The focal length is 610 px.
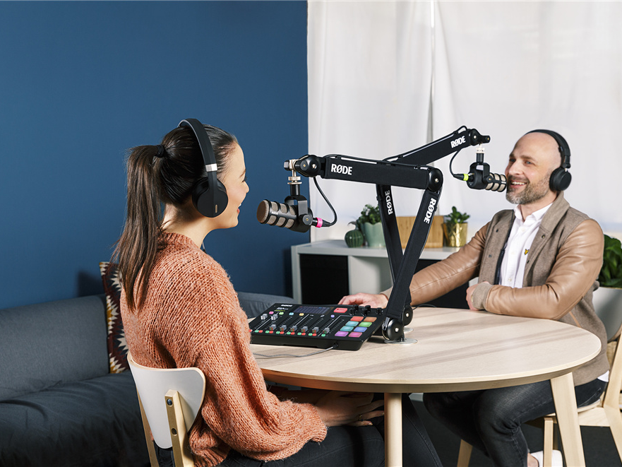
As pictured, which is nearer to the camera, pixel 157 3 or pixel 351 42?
pixel 157 3

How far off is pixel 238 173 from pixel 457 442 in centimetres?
203

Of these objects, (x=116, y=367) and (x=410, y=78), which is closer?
(x=116, y=367)

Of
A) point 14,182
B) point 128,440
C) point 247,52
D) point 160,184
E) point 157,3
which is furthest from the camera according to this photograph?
point 247,52

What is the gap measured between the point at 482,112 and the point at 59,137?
7.67ft

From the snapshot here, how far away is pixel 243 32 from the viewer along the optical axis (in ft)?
12.1

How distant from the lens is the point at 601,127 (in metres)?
3.23

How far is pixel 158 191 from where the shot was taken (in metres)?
1.28

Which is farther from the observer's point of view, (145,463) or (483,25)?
(483,25)

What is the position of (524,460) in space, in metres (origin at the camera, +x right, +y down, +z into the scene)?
(0.64, 0.68, 1.81)

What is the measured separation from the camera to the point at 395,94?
392 centimetres

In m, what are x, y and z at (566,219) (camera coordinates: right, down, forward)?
(0.90, -0.05, 2.13)

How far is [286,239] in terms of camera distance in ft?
13.6

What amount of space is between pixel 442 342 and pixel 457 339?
56 mm

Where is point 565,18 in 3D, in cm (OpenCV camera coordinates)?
(138, -117, 330)

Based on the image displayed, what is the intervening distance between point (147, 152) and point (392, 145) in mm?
2836

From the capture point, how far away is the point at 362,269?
3699 mm

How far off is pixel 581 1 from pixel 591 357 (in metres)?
2.51

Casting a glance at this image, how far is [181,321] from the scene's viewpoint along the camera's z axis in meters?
1.15

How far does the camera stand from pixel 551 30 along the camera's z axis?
132 inches

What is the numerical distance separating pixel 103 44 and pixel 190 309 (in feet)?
7.02

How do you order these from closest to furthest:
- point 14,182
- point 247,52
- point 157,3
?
1. point 14,182
2. point 157,3
3. point 247,52

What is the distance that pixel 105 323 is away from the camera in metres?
2.65
